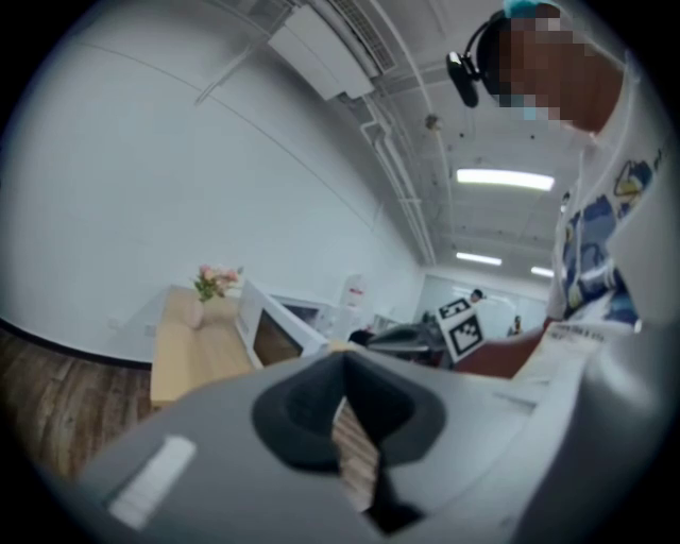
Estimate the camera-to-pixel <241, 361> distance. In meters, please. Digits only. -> 0.46
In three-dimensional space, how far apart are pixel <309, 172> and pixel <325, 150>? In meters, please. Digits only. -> 0.41
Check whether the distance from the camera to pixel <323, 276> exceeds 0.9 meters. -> Yes
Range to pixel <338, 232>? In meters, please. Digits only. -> 2.02
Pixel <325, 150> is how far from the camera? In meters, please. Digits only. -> 1.59
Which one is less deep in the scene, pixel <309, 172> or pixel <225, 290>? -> pixel <225, 290>
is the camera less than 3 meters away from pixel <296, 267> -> Yes
